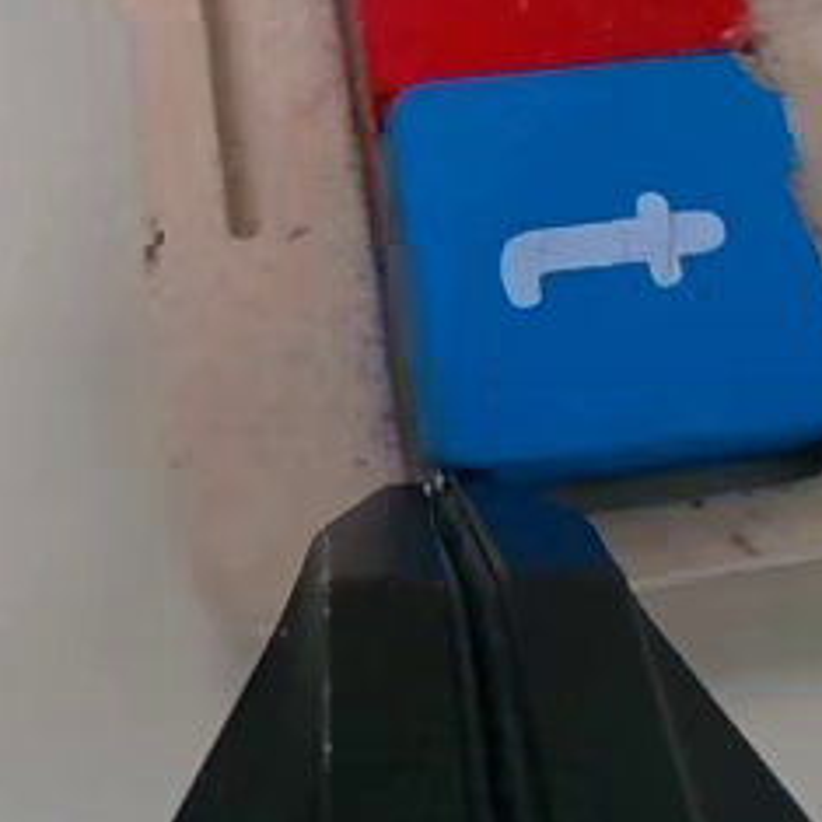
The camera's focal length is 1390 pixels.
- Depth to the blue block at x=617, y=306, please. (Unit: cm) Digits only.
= 10.0
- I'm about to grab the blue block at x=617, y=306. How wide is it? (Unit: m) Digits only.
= 0.030
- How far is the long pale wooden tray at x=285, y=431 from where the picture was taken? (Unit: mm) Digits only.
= 106
